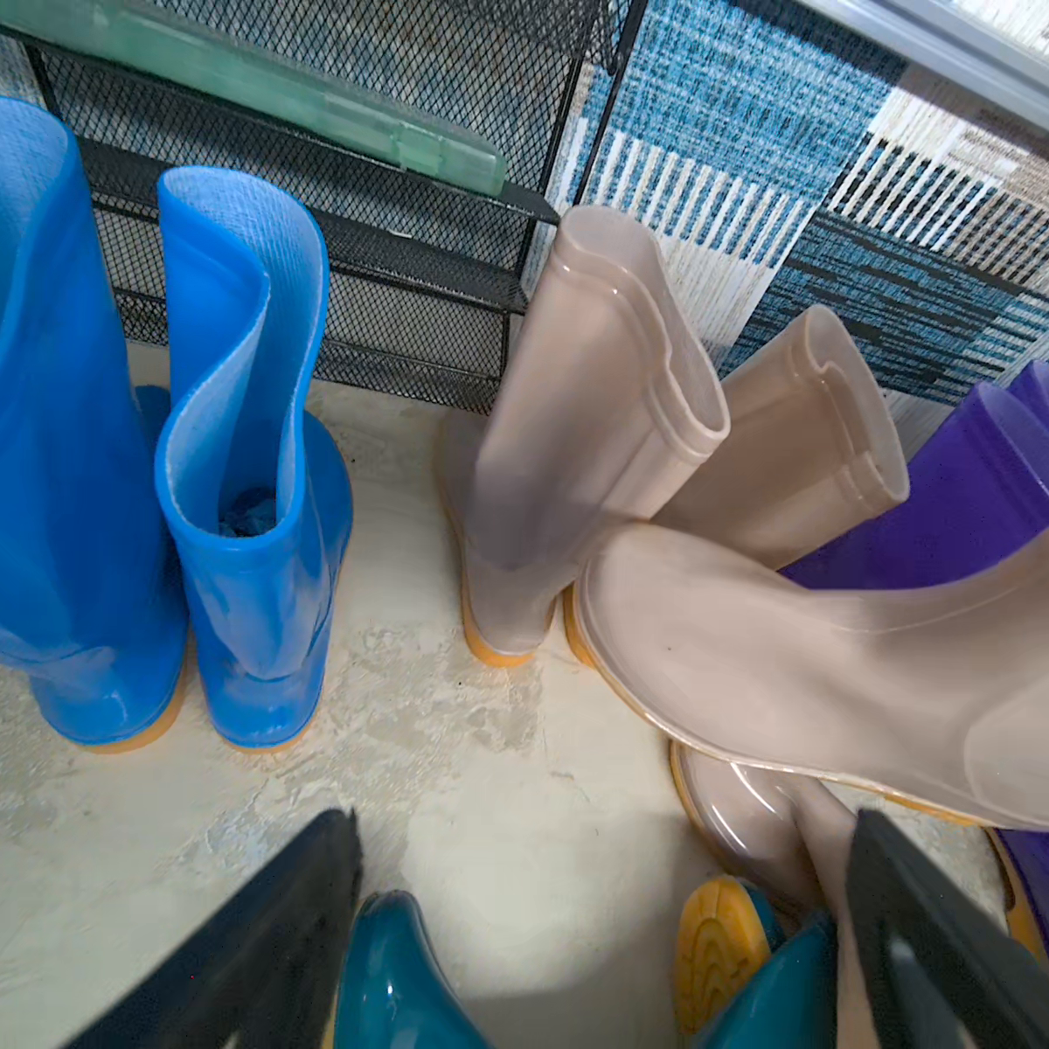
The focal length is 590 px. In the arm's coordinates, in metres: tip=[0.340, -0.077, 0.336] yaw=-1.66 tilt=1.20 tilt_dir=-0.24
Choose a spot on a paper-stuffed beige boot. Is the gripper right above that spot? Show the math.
Paper-stuffed beige boot: at (608, 420)
Where the gripper would land: (420, 969)
Offset right in the image ≈ 0.034 m
Offset up in the image ≈ 0.201 m
Image right, in the arm's axes = (cos(yaw), sin(yaw)) = (cos(-1.66), sin(-1.66)) = (-0.089, -0.996)
Image up, in the arm's axes = (-sin(yaw), cos(yaw)) = (0.996, -0.089)
Move = offset right × image right + offset up × image up = 0.034 × (-0.089, -0.996) + 0.201 × (0.996, -0.089) = (0.197, -0.052) m
New position = tip + move = (0.340, -0.077) + (0.197, -0.052) = (0.537, -0.129) m
Distance to move = √(0.197² + (-0.052)²) = 0.204 m
Lined up (within 0.02 m)? 0.204 ≥ 0.02, so no
